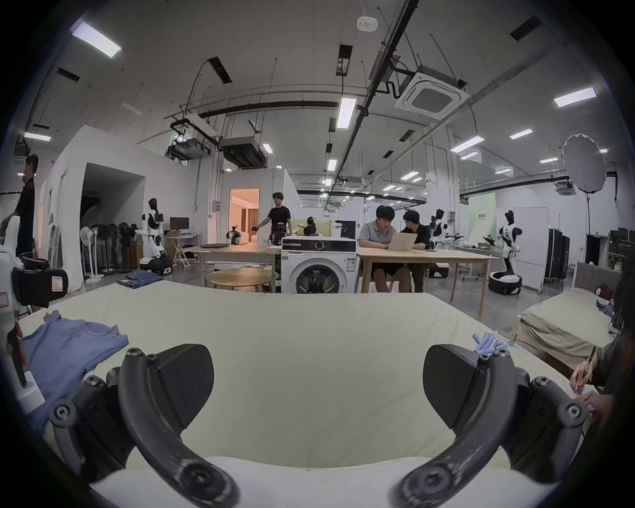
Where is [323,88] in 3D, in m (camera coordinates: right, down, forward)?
(0.156, -4.112, 3.469)

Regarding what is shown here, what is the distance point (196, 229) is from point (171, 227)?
1241mm

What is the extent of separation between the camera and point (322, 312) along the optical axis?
2.512 feet

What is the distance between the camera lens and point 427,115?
2545 millimetres

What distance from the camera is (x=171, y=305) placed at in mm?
655

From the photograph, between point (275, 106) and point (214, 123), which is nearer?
point (275, 106)

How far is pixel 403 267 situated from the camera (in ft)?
6.589

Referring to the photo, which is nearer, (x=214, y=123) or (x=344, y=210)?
(x=214, y=123)

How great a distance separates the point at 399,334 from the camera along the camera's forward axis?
22.27 inches

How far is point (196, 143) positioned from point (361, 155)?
6.939m

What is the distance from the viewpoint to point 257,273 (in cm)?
201.3

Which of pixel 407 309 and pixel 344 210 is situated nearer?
pixel 407 309

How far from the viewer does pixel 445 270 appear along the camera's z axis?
354.1cm

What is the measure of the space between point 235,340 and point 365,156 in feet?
30.521

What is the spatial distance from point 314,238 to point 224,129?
642.2 centimetres

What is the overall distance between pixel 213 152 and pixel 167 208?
2465 mm

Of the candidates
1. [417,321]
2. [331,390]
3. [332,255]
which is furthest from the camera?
[332,255]

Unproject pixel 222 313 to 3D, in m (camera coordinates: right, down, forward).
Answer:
(-0.389, 0.241, 0.685)

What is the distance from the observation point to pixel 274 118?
18.722 feet

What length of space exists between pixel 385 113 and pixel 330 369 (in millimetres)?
7295

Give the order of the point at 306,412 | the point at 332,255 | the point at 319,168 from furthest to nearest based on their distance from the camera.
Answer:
1. the point at 319,168
2. the point at 332,255
3. the point at 306,412

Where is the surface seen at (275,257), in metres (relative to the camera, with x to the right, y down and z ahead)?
(-0.356, 0.026, 1.582)

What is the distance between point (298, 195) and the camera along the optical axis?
8227 millimetres
